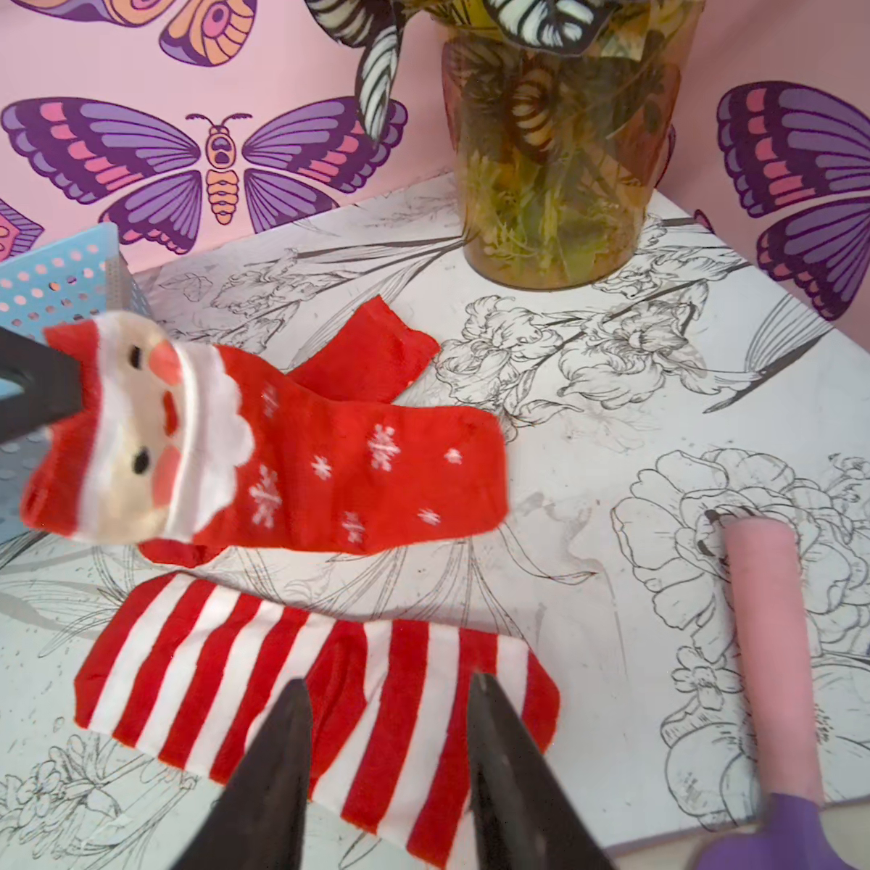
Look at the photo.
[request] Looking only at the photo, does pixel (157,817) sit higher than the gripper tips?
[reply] no
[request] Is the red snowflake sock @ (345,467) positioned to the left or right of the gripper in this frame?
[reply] left
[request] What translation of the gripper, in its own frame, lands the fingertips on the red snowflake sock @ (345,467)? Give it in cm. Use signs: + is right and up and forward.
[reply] (-2.6, -5.4, 17.4)
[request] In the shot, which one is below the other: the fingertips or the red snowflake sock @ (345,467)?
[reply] the fingertips
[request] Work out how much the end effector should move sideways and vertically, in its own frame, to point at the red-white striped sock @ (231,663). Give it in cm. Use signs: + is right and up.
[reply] (-8.0, -12.0)
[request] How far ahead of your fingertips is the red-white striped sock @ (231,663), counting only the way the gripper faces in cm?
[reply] 10.7
